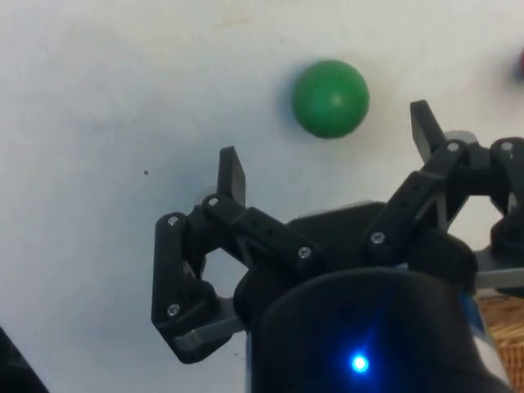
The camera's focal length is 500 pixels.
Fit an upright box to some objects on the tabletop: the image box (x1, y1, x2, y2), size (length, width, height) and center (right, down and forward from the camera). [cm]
1. green ball: [292, 61, 369, 138]; [4.0, 3.7, 4.1]; [3.7, -5.8, 28.5] cm

